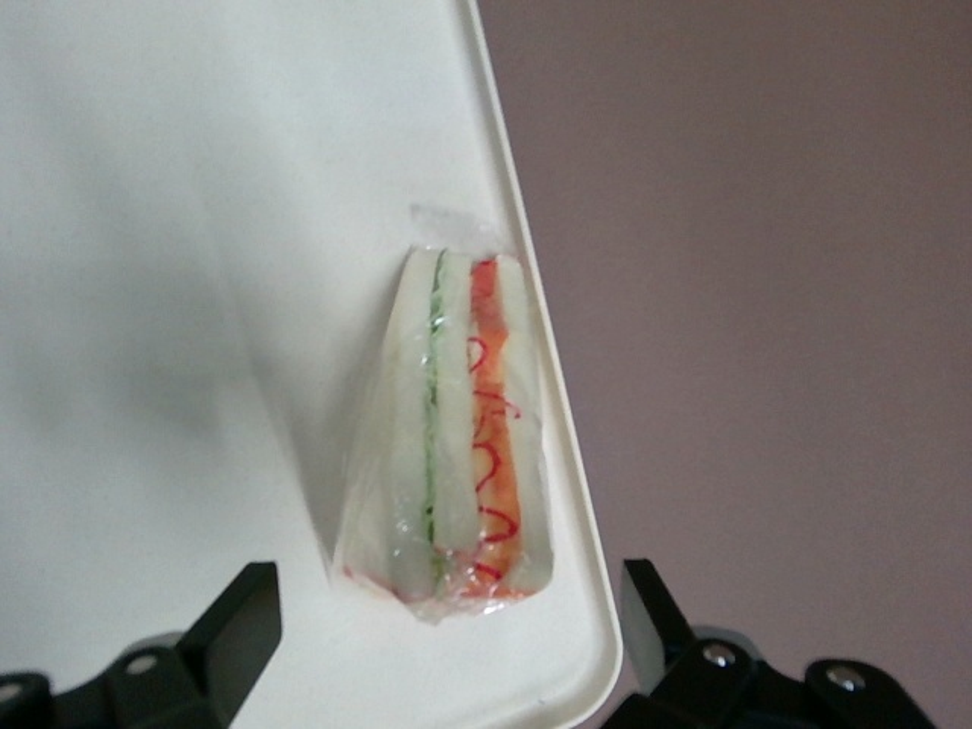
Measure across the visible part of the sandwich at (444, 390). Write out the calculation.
Actual size ≈ 13.4 cm
Edge pixels: (444, 248), (444, 615)
Size in the image = 615 - 248 = 367 px
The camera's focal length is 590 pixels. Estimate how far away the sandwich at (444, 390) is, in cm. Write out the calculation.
Distance from the camera = focal length × actual size / size in the image = 590 × 13.4 / 367 = 21.5 cm
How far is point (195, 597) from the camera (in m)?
0.222
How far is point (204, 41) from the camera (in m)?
0.210
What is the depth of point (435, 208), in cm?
23.6
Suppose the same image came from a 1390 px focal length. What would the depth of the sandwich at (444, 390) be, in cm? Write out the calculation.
Distance from the camera = focal length × actual size / size in the image = 1390 × 13.4 / 367 = 50.8 cm
